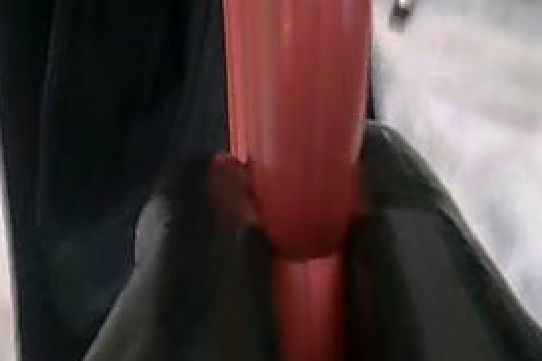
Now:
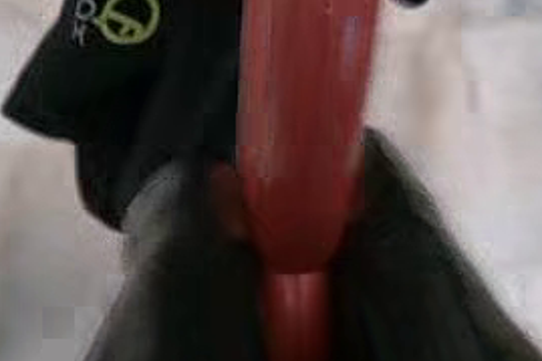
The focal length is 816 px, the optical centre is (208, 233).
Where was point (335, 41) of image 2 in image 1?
on the gripper
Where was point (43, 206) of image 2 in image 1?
out of view
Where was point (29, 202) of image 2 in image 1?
out of view
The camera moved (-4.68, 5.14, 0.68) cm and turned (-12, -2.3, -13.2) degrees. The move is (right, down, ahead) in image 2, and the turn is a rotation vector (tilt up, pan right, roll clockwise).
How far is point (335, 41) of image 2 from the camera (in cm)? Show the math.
Match in image 1: it moves with the camera, so can't triangulate
Estimated depth ≈ 6.3 cm
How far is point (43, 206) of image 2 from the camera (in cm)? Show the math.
Match in image 1: out of view, so can't triangulate
Estimated depth ≈ 82.5 cm
